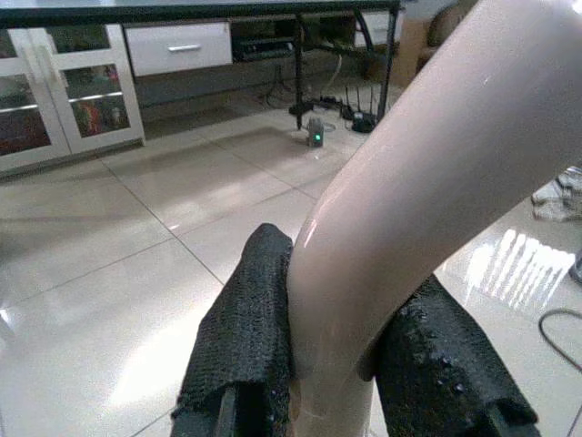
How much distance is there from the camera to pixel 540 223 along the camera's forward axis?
122.5 cm

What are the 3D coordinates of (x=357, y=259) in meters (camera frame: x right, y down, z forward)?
(0.011, 0.007, 0.059)

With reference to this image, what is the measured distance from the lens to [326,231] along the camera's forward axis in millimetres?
62

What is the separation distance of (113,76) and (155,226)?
0.74 meters

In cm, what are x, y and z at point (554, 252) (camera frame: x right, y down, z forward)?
(79.1, 11.9, 110.4)

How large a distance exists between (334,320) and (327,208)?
0.064 feet

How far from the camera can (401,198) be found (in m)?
0.06

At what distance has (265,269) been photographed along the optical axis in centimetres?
6.9

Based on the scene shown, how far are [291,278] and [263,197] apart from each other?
3.995ft

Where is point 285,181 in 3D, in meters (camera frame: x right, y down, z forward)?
(-0.021, -0.117, 1.365)

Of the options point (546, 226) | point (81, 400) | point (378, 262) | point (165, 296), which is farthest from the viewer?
point (546, 226)

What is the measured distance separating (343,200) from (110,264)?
1.09 m

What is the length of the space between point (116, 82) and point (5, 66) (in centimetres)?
35.8

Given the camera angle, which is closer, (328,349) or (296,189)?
(328,349)

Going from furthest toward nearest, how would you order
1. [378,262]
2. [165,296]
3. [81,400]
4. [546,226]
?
[546,226] > [165,296] > [81,400] > [378,262]

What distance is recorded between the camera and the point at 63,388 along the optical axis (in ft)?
2.40

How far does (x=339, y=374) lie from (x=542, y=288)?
1149mm

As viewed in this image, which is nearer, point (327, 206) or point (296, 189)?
point (327, 206)

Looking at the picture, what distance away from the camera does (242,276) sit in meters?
0.07

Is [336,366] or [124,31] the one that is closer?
[336,366]

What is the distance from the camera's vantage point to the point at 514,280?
1012 mm

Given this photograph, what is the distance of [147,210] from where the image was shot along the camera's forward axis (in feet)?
4.04

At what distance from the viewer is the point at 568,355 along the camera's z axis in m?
0.82
